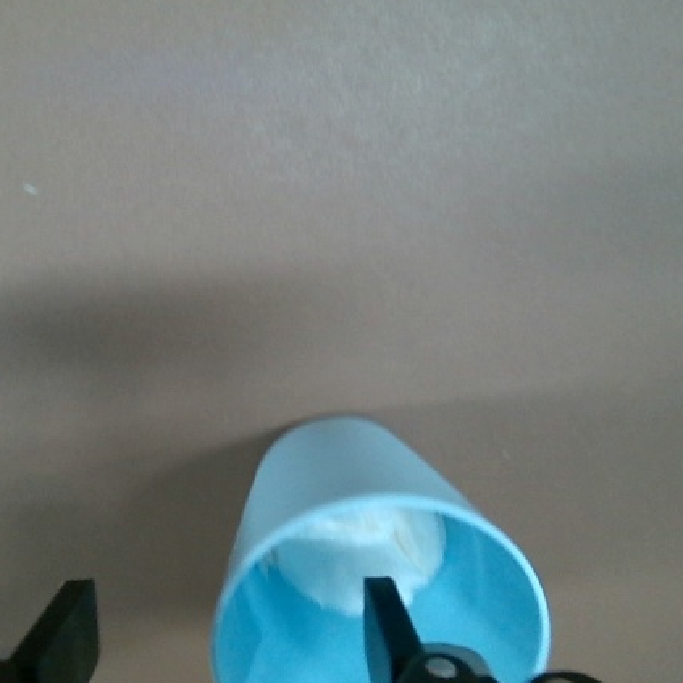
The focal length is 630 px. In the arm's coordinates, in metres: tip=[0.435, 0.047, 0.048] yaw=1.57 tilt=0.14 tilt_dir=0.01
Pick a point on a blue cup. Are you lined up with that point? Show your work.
Blue cup: pixel (309, 669)
Where the gripper would land: (230, 599)
Offset right in the image ≈ 0.021 m
Offset up in the image ≈ -0.029 m
Image right, in the arm's axes = (cos(yaw), sin(yaw)) = (cos(1.57), sin(1.57)) = (0.001, 1.000)
Image up, in the arm's axes = (-sin(yaw), cos(yaw)) = (-1.000, 0.001)
Move = offset right × image right + offset up × image up = 0.021 × (0.001, 1.000) + (-0.029) × (-1.000, 0.001) = (0.029, 0.021) m
New position = tip + move = (0.435, 0.047) + (0.029, 0.021) = (0.464, 0.068) m
Length of the move = √(0.029² + 0.021²) = 0.036 m
Lined up (within 0.02 m)? 0.036 ≥ 0.02, so no
